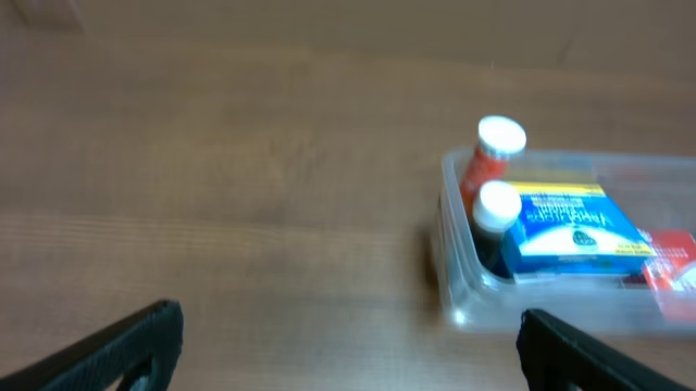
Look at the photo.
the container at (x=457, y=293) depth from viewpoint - 268 mm
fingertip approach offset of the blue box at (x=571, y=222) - 181 mm
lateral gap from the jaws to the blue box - right by 184 mm
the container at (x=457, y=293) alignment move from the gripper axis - right by 83 mm, then down by 113 mm
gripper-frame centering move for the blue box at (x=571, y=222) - right by 184 mm, then down by 75 mm
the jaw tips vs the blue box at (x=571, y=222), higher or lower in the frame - lower
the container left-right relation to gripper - right
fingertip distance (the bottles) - 182 mm
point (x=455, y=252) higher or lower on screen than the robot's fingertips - higher
